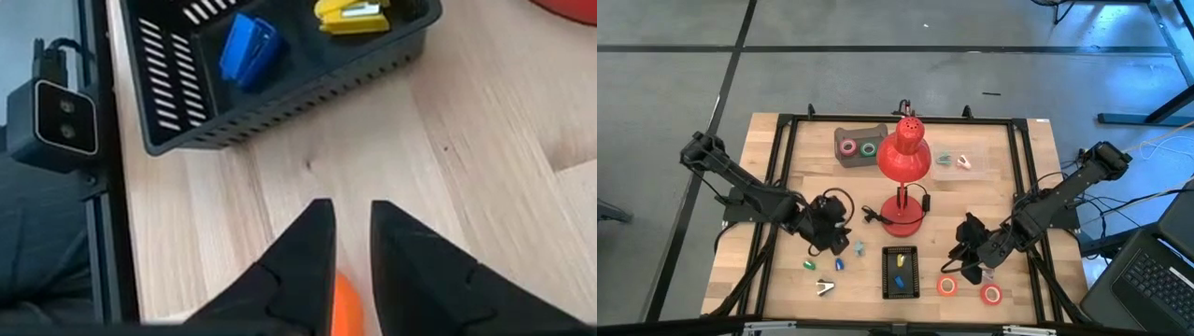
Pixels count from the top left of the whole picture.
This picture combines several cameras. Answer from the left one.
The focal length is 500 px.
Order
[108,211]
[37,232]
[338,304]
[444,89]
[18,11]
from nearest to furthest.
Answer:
[338,304] < [444,89] < [108,211] < [37,232] < [18,11]

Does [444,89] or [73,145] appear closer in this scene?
[444,89]

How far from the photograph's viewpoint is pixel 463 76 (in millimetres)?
247

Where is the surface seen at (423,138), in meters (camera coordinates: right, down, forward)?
(0.063, -0.015, 0.249)

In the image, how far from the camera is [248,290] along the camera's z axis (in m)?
0.067

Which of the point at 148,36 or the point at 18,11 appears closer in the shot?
the point at 148,36

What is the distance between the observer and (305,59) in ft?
0.937

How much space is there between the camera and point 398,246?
0.083 metres

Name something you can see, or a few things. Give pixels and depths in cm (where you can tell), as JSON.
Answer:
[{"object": "orange roll", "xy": [343, 322]}, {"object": "small blue stapler", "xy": [253, 48], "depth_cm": 28.1}, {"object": "basket", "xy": [173, 93], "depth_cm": 28.1}]

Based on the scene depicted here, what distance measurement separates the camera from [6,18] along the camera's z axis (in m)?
1.776

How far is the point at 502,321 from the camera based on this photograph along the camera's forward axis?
5.9 cm

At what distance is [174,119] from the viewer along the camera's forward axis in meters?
0.271

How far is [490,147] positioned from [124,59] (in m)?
0.255

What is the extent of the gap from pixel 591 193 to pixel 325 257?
0.183 meters

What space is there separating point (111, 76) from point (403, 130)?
220 millimetres

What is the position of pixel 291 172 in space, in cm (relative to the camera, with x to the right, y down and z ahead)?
(-0.4, 0.2, 27.5)

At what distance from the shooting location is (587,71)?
22.4 cm

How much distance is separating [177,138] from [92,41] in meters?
0.172
